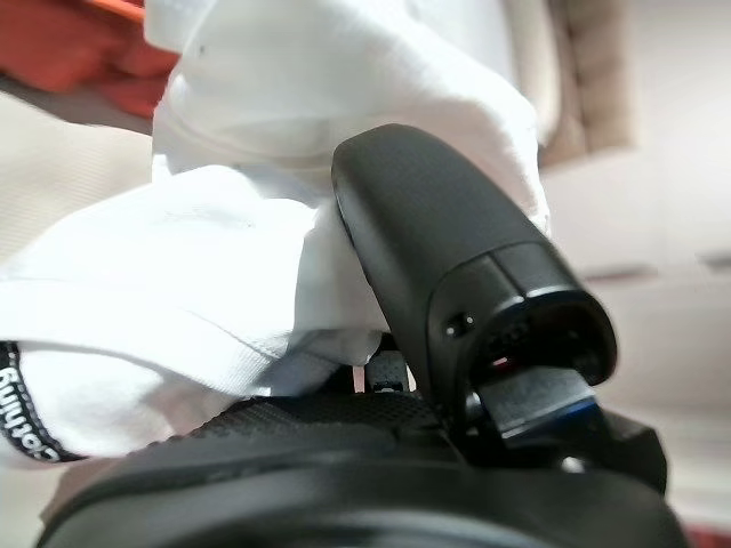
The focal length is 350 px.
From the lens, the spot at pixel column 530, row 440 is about 1.8 inches away.
